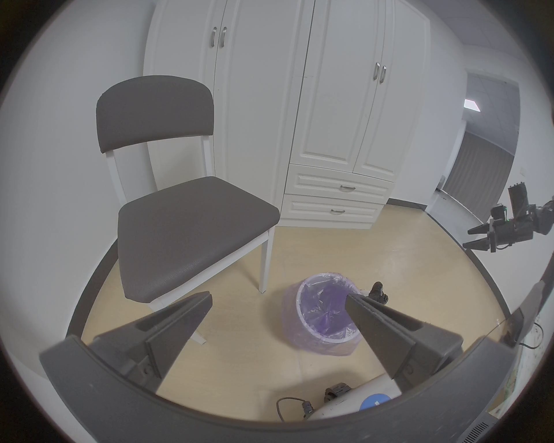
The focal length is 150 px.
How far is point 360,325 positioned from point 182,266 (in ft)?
0.863

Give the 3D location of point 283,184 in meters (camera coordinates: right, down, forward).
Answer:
(0.040, -0.218, 0.850)

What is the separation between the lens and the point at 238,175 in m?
0.791

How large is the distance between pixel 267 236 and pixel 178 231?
0.233 meters

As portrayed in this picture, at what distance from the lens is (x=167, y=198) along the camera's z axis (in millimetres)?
382

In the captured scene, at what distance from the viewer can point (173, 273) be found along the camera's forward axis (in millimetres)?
212

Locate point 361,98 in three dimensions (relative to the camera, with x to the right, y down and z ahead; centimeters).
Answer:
(44.2, -64.0, 56.7)

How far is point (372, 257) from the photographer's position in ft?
2.958

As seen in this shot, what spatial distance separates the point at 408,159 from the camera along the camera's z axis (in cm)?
130.3

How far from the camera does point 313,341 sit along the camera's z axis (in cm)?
32.0

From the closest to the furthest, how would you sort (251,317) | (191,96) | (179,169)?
(191,96) < (251,317) < (179,169)

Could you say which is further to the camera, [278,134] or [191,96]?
[278,134]

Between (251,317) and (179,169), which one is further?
(179,169)

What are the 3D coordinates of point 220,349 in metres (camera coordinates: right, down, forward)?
(-0.204, 0.470, 0.427)

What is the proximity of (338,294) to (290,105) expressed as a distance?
0.824 m

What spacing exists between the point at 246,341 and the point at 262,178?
780 mm

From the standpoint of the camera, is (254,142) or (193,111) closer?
(193,111)

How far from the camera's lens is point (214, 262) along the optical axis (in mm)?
266

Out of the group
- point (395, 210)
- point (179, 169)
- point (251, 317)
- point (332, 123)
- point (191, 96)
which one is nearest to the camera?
point (191, 96)

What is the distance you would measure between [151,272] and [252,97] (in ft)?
2.477

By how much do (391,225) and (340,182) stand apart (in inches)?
35.71

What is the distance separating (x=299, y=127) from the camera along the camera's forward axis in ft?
2.174

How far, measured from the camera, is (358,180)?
860 millimetres
